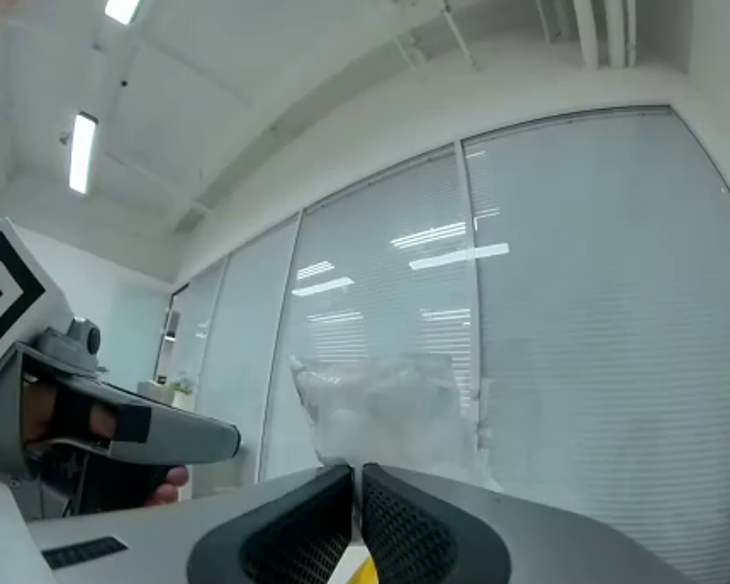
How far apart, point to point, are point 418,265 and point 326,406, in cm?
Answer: Approximately 97.9 cm
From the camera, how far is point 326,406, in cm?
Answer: Approximately 10.5 cm
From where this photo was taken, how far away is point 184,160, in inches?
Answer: Approximately 100.7 in
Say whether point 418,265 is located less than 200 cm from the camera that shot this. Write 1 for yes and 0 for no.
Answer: 1
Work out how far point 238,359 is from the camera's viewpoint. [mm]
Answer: Approximately 1566 mm
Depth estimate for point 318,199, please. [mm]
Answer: Approximately 1684 mm
